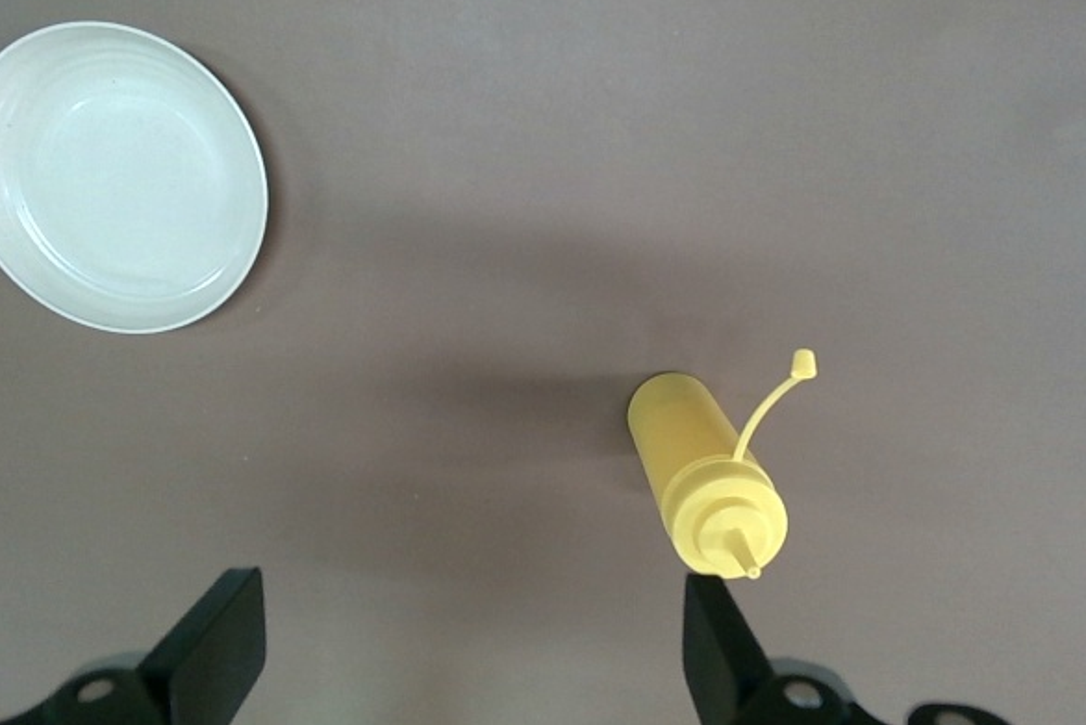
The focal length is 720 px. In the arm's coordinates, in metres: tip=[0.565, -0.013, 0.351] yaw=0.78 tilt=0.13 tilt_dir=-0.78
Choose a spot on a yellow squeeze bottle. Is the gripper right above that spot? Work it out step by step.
Yellow squeeze bottle: pixel (718, 501)
Where the gripper would land: (505, 290)
Error right in the picture ≈ 0.114 m
Error up in the picture ≈ -0.086 m
Picture right, in the arm's axes = (cos(yaw), sin(yaw)) = (cos(0.78), sin(0.78)) = (0.711, 0.703)
Picture up, in the arm's axes = (-sin(yaw), cos(yaw)) = (-0.703, 0.711)
Move = error right × picture right + error up × picture up = 0.114 × (0.711, 0.703) + (-0.086) × (-0.703, 0.711) = (0.142, 0.019) m
Target = tip + move = (0.565, -0.013) + (0.142, 0.019) = (0.707, 0.006) m
Distance to move = √(0.142² + 0.019²) = 0.143 m
Lined up (within 0.02 m)? 0.143 ≥ 0.02, so no
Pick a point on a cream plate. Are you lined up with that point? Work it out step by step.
Cream plate: pixel (112, 178)
Where the gripper would land: (505, 290)
Error right in the picture ≈ -0.263 m
Error up in the picture ≈ 0.081 m
Picture right, in the arm's axes = (cos(yaw), sin(yaw)) = (cos(0.78), sin(0.78)) = (0.711, 0.703)
Picture up, in the arm's axes = (-sin(yaw), cos(yaw)) = (-0.703, 0.711)
Move = error right × picture right + error up × picture up = -0.263 × (0.711, 0.703) + 0.081 × (-0.703, 0.711) = (-0.244, -0.127) m
Target = tip + move = (0.565, -0.013) + (-0.244, -0.127) = (0.321, -0.140) m
Distance to move = √((-0.244)² + (-0.127)²) = 0.275 m
Lined up (within 0.02 m)? 0.275 ≥ 0.02, so no
